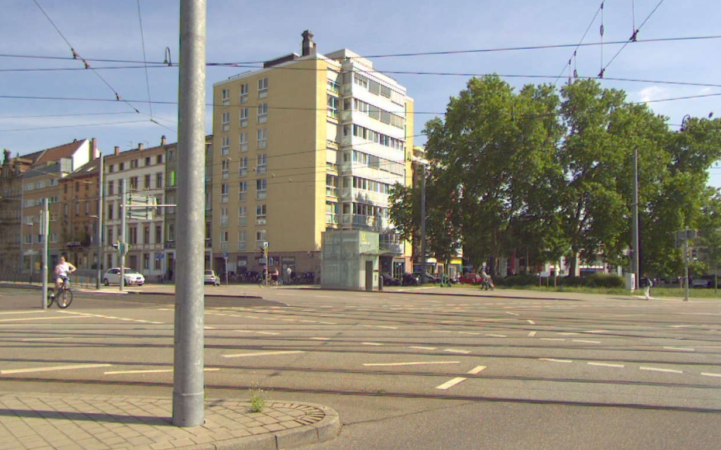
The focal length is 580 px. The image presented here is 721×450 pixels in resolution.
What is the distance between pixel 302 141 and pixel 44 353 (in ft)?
173

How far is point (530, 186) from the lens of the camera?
54.9 metres

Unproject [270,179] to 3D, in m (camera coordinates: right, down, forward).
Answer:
(-9.85, -4.79, 62.11)

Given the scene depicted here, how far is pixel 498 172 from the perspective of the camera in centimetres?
5877

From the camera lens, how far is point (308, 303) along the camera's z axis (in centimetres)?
2228

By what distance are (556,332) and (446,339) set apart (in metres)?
3.24

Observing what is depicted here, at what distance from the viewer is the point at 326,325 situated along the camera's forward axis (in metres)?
13.5

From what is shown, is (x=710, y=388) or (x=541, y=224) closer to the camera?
(x=710, y=388)

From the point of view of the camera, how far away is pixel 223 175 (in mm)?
66111

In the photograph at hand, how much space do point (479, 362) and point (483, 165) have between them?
49649 mm

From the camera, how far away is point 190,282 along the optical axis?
4.51m

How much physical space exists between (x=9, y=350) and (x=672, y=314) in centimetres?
1910

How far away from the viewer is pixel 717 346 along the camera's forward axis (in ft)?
37.6

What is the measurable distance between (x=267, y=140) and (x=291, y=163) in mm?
4467

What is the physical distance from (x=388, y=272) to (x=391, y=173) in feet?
37.8

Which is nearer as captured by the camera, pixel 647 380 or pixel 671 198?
pixel 647 380

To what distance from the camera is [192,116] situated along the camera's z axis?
462cm

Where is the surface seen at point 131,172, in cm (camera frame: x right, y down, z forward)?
(-3136, -708, 7632)

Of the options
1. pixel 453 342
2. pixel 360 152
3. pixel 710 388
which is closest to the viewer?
pixel 710 388

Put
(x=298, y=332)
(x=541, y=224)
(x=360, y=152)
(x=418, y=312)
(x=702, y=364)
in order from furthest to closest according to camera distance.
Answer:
(x=360, y=152)
(x=541, y=224)
(x=418, y=312)
(x=298, y=332)
(x=702, y=364)

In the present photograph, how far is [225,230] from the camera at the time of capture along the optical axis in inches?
2574

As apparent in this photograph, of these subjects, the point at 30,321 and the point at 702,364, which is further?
the point at 30,321

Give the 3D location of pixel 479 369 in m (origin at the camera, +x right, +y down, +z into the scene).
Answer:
(1.63, 1.93, 8.19)
